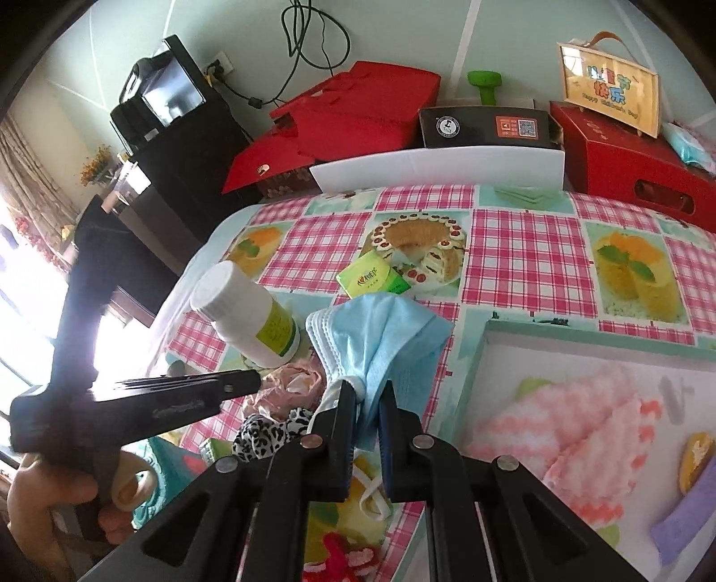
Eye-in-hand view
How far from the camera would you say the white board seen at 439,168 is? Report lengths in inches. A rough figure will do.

It's roughly 13 in from the lens.

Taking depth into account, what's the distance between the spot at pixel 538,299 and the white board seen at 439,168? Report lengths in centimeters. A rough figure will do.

The distance is about 24 cm.

